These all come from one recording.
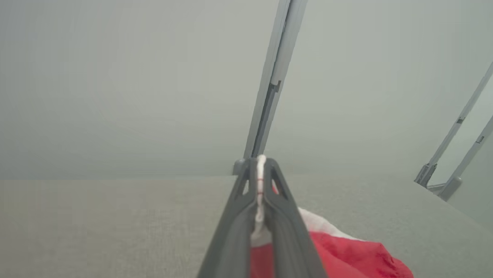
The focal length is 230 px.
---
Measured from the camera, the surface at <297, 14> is 23 inches away.
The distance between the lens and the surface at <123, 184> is 14 inches.
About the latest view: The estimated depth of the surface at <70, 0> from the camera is 17 inches.
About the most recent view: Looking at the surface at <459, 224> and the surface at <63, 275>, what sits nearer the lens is the surface at <63, 275>.
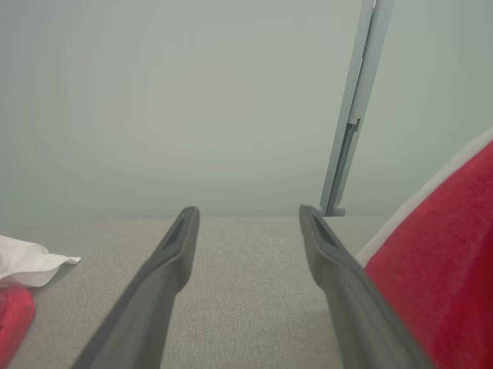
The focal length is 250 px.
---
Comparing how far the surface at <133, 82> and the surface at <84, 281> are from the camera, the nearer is the surface at <84, 281>.
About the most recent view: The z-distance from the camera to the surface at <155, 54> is 21 inches.
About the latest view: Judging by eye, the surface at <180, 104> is 23 inches from the camera.
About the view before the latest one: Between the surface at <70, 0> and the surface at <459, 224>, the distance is 35 inches.
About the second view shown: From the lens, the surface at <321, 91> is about 25 inches away.
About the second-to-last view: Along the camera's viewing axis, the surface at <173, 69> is 21 inches out.
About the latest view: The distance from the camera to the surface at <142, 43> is 21 inches.
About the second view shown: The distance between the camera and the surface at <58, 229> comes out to 15 inches.
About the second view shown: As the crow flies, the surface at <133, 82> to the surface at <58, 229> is 13 inches.
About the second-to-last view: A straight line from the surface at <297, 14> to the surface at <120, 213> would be 23 inches long.
